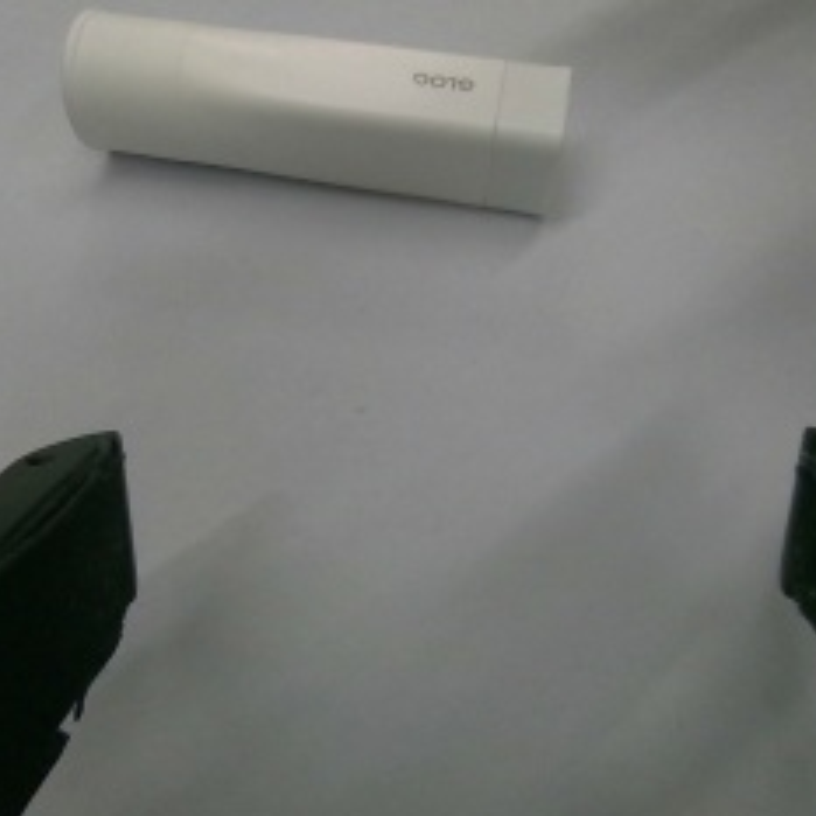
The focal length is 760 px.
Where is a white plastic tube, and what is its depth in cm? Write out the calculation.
Position in the image: (355, 113)
Edge pixels: (65, 82), (562, 142)
Apparent size = √((562 − 65)² + (142 − 82)²) = 501 px
True size ≈ 8.9 cm
Distance from the camera = focal length × true size / apparent size = 760 × 8.9 / 501 = 13.5 cm
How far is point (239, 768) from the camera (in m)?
0.104
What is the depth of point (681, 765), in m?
0.102
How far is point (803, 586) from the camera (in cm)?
8.6
